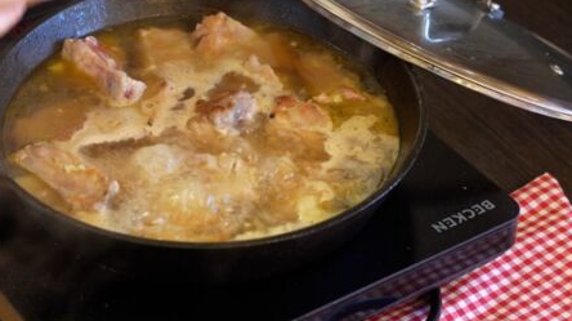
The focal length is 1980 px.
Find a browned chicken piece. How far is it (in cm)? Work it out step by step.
Position in the image: (67, 175)
Opposite edges: (19, 150), (110, 200)
Apparent size = sqrt((110 - 19)^2 + (200 - 150)^2) = 104 px
Real size ≈ 6.3 cm
Depth = focal length * real size / apparent size = 1980 * 6.3 / 104 = 119.9 cm
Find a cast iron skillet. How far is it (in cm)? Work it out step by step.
Position in the image: (188, 9)
Opposite edges: (7, 49), (394, 183)
Apparent size = sqrt((394 - 7)^2 + (183 - 49)^2) = 410 px
Real size ≈ 26.5 cm
Depth = focal length * real size / apparent size = 1980 * 26.5 / 410 = 128.0 cm
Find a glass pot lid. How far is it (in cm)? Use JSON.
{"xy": [448, 27], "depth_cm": 131.1}
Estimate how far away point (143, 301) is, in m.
1.160
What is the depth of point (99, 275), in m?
1.175
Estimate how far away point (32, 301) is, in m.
1.157
